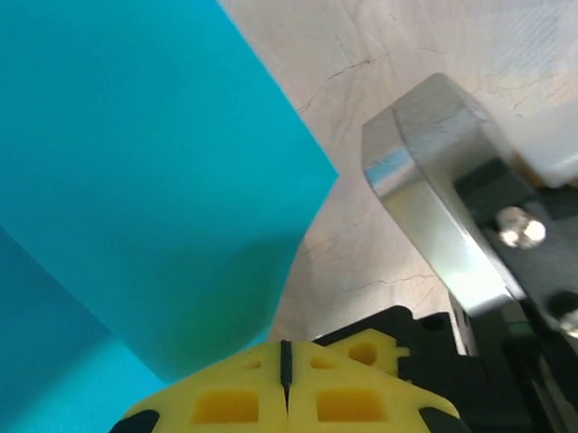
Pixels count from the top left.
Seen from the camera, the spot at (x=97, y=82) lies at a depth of 8.6 centimetres.
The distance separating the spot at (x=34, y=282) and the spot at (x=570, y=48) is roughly 42.7 centimetres.
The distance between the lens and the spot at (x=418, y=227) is 6.9 centimetres.
